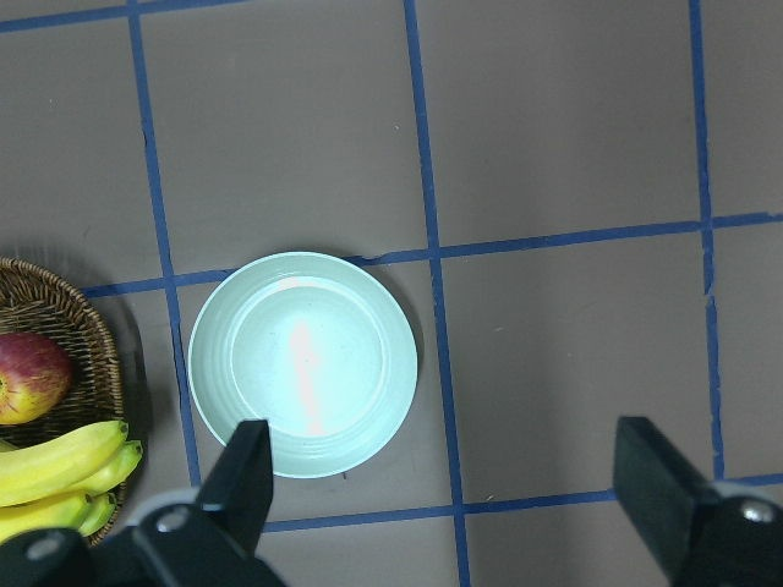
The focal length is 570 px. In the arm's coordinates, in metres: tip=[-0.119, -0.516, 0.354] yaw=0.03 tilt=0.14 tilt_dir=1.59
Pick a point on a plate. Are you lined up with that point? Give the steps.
Plate: pixel (302, 345)
Where the gripper would land: (423, 310)
Gap right in the picture ~ -0.108 m
Gap up in the picture ~ -0.029 m
Picture right, in the arm's axes = (cos(yaw), sin(yaw)) = (cos(0.03), sin(0.03)) = (1.000, 0.030)
Picture up, in the arm's axes = (-sin(yaw), cos(yaw)) = (-0.030, 1.000)
Move = gap right * picture right + gap up * picture up = -0.108 * (1.000, 0.030) + (-0.029) * (-0.030, 1.000) = (-0.107, -0.032) m
Goal = tip + move = (-0.119, -0.516) + (-0.107, -0.032) = (-0.226, -0.548) m
Distance to move = sqrt((-0.107)**2 + (-0.032)**2) = 0.112 m
Lined up (within 0.02 m)? 0.112 >= 0.02, so no
